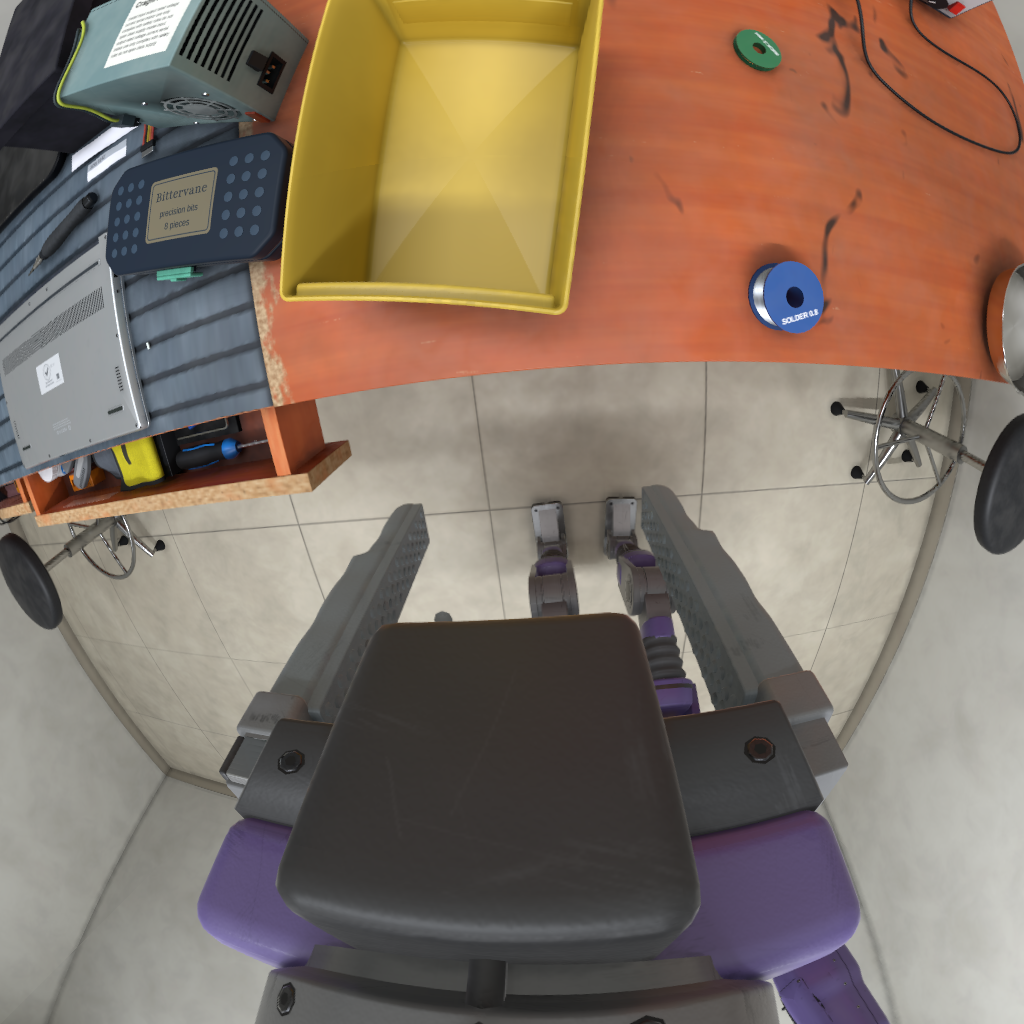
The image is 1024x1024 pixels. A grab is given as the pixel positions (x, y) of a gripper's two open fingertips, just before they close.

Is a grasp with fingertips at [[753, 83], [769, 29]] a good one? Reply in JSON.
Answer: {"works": true}

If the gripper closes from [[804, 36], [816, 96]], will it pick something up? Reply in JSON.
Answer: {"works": false, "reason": "misses"}

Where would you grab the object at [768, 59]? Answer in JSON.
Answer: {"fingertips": [[725, 28], [786, 77]]}

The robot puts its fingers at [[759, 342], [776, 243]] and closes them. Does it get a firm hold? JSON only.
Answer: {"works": true}

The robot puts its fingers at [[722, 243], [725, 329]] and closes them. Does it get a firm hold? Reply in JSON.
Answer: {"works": false, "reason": "misses"}

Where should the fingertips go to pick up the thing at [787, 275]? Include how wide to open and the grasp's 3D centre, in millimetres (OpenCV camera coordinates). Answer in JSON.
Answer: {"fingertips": [[776, 250], [783, 342]], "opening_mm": 75, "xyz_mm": [212, -169, 286]}

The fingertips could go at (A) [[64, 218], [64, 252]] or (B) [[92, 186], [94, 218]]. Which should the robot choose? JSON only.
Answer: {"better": "A", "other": "off_balance"}

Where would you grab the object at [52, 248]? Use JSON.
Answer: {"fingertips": [[63, 214], [66, 257]]}

